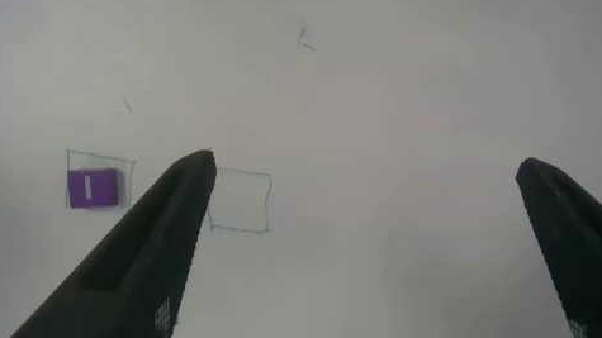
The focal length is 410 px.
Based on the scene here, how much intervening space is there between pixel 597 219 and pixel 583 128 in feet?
0.962

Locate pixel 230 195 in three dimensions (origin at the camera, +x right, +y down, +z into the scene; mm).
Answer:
(-56, 22, 337)

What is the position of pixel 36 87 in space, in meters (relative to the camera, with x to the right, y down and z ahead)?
(-0.204, -0.063, 0.337)

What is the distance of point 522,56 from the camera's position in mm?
328

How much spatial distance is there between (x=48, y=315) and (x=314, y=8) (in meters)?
0.305

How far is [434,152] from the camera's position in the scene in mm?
332

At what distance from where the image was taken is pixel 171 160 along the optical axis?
0.337 m

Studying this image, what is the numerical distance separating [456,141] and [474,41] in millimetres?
83

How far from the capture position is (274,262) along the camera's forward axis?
338 mm

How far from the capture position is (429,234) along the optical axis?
33.4 cm

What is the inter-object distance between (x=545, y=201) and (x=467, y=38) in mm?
261

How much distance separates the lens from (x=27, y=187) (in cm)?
33.9

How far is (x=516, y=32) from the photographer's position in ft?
1.076

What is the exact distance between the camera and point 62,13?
0.335 meters

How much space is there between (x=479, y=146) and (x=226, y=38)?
22.3 centimetres

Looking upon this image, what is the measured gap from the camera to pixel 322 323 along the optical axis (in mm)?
339

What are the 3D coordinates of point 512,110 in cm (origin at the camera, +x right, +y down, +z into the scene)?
(17.6, -4.8, 32.9)

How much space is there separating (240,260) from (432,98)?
0.675 feet
